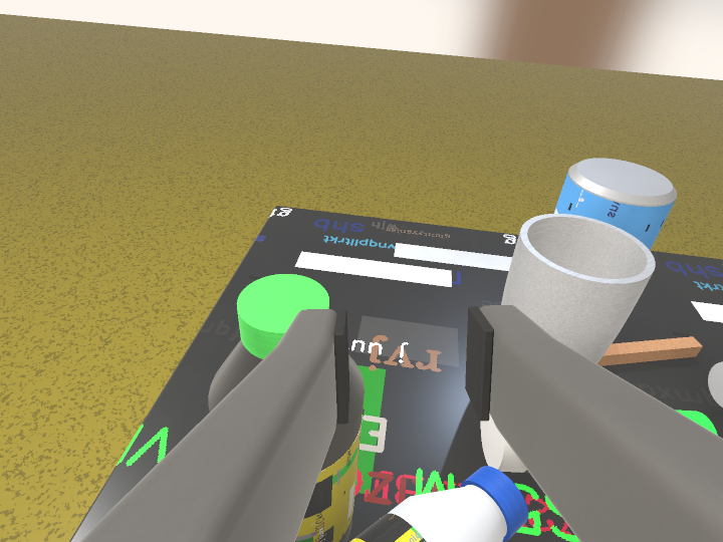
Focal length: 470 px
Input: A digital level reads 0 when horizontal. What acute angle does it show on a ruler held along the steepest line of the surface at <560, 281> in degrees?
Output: 90
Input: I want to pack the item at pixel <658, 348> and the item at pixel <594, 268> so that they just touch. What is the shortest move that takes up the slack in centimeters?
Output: 1.5
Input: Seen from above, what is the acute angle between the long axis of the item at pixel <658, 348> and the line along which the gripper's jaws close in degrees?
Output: 9
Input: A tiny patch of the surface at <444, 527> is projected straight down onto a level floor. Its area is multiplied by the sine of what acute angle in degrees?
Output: 90
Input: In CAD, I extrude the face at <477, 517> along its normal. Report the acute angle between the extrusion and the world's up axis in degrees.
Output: 26
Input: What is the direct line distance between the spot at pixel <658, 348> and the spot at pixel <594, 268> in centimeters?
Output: 9.7
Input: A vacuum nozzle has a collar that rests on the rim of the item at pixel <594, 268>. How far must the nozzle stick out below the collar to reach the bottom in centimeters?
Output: 9.9
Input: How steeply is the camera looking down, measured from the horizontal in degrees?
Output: 36
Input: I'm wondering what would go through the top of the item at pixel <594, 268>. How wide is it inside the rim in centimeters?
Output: 6.3
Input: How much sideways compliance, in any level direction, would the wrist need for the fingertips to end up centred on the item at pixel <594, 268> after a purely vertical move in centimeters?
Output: 18.0
